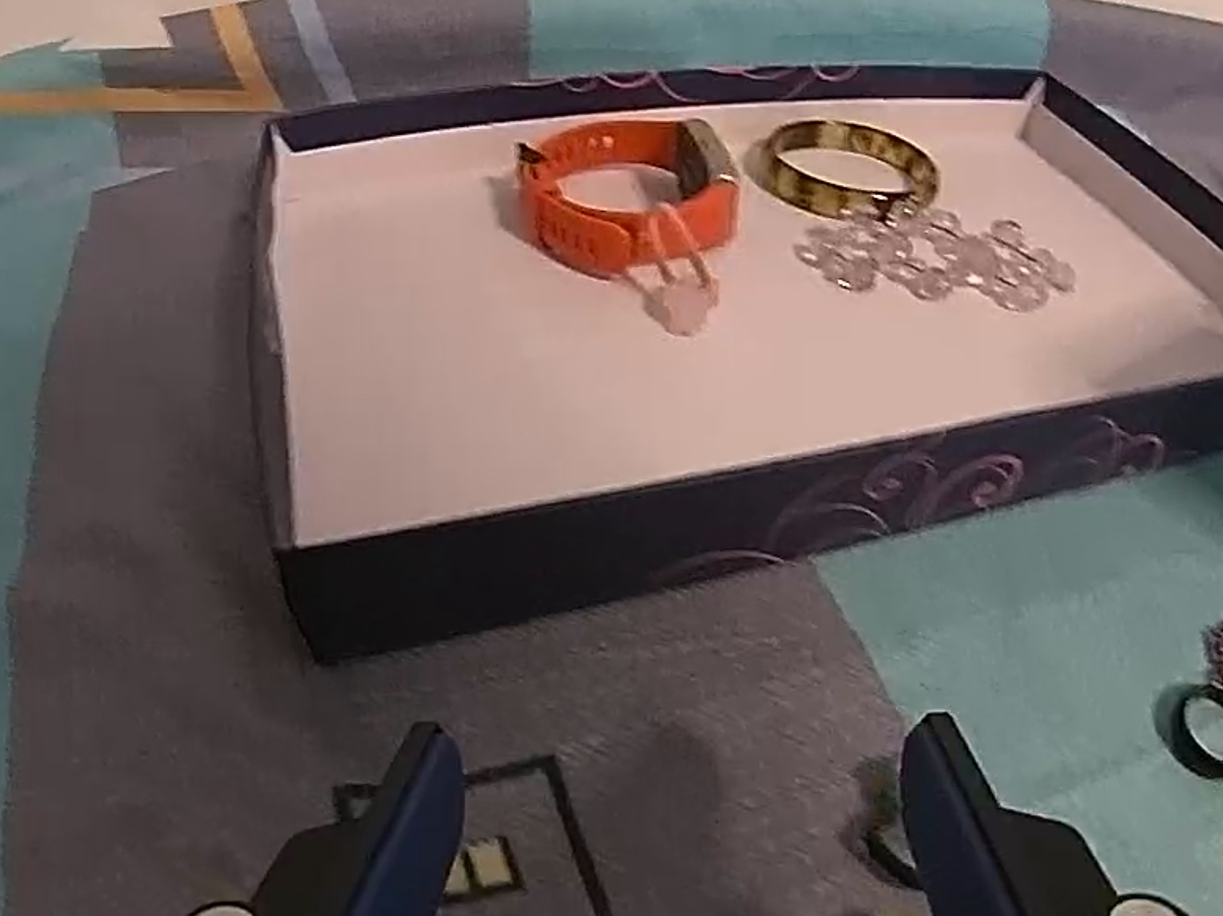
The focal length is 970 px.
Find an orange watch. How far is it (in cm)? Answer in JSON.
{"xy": [604, 242], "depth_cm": 25.0}
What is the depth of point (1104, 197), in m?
0.330
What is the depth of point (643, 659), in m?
0.177
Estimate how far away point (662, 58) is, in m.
0.367
